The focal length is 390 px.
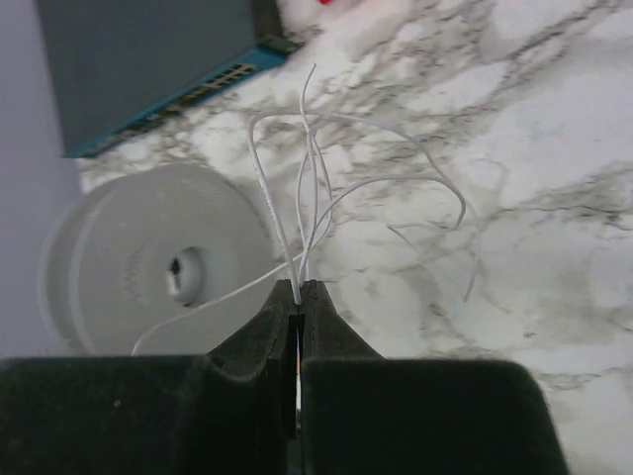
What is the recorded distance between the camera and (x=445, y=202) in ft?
0.997

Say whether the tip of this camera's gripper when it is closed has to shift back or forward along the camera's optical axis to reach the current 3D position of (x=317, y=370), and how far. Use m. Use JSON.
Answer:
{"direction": "back", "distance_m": 0.116}

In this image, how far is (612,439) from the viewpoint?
0.851ft

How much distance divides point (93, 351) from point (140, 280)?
0.060 meters

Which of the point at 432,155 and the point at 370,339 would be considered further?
the point at 370,339

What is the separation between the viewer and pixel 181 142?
0.494 meters

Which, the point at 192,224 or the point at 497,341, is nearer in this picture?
the point at 497,341

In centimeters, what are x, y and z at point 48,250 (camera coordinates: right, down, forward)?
(-21.8, 0.9, 31.0)

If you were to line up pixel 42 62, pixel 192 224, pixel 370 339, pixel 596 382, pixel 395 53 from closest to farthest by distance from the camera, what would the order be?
pixel 596 382
pixel 395 53
pixel 192 224
pixel 370 339
pixel 42 62

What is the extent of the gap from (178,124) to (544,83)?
0.408m

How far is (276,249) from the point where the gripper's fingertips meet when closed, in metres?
0.276

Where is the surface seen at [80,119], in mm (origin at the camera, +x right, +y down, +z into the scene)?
(-347, -175, 558)

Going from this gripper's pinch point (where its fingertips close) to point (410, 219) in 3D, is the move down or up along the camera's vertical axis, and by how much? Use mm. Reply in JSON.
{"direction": "up", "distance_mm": 37}

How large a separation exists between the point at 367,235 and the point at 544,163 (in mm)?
149

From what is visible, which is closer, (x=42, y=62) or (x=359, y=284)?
(x=359, y=284)

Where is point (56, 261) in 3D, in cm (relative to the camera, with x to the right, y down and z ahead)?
(-21.3, 1.8, 31.3)

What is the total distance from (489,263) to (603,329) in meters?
0.082

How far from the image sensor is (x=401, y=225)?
1.082ft

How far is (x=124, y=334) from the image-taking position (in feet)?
0.957

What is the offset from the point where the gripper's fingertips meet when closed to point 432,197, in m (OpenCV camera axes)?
(0.097, -0.053, 0.160)

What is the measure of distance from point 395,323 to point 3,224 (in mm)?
657

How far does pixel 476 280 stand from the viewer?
0.298m

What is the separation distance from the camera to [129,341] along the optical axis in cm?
29.4

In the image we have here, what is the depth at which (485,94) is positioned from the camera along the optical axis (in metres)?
0.275

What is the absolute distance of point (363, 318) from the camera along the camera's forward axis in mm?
366

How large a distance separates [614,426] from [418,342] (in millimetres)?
141

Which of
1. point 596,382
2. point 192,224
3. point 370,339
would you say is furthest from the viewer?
point 370,339
